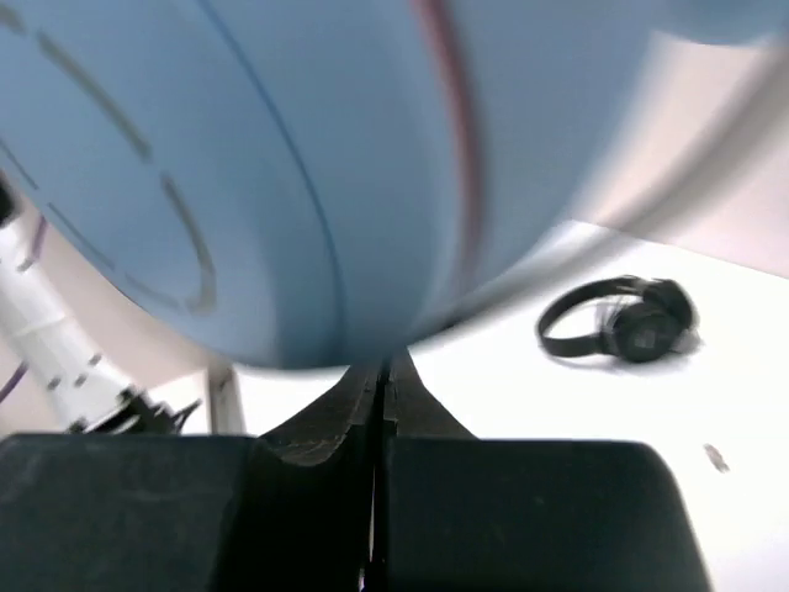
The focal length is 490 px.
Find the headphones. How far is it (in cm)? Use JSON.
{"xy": [645, 329], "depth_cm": 52.3}
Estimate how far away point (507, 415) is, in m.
0.527
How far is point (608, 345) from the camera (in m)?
0.538
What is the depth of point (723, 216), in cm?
66.4
